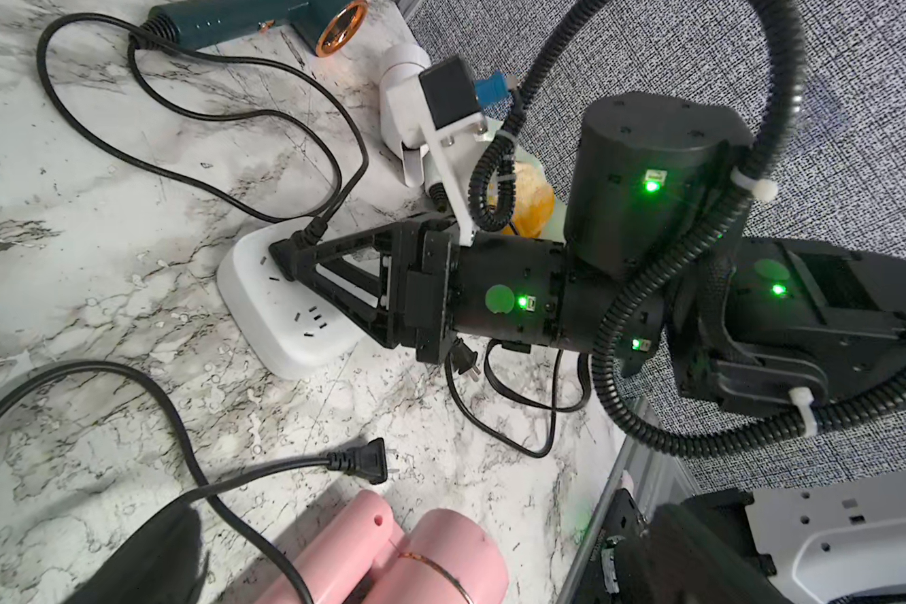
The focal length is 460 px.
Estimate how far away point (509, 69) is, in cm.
70.9
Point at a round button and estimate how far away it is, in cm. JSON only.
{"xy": [499, 298], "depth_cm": 21.6}
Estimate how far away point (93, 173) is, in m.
0.278
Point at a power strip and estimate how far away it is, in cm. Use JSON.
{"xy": [300, 334], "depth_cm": 29.1}
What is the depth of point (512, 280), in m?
0.215
